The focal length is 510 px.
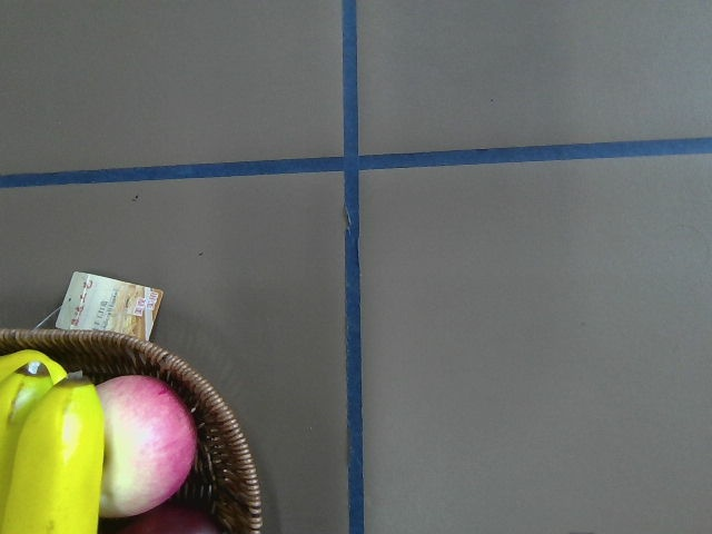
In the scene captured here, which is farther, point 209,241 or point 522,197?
point 209,241

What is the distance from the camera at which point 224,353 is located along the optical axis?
36.6 centimetres

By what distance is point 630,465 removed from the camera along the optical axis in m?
0.329

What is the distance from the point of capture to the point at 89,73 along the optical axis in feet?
1.273

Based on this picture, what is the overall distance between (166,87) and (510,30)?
24.8cm

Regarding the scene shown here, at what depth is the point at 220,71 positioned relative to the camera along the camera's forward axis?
0.374 metres

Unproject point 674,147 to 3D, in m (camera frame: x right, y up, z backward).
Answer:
(0.206, 0.077, -0.333)

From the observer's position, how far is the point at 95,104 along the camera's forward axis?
386mm

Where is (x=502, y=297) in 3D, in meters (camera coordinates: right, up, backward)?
(0.097, -0.022, -0.343)

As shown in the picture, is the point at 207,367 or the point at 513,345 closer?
the point at 513,345

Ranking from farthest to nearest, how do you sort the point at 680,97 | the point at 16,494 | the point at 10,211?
the point at 10,211 → the point at 680,97 → the point at 16,494

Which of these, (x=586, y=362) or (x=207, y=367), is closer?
(x=586, y=362)

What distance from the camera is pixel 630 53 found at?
0.338 meters

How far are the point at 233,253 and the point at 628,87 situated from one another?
11.39 inches

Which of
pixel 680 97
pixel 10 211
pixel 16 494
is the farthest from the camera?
pixel 10 211

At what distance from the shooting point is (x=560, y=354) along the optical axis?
337 mm

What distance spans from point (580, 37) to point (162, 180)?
306 mm

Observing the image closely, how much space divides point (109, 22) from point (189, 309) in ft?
0.742

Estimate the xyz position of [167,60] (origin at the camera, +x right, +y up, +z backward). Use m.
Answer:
(-0.140, 0.151, -0.380)

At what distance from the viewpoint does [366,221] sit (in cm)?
35.6

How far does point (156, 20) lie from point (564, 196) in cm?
32.0

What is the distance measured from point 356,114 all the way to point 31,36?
26.4 centimetres

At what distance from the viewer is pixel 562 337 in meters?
0.337
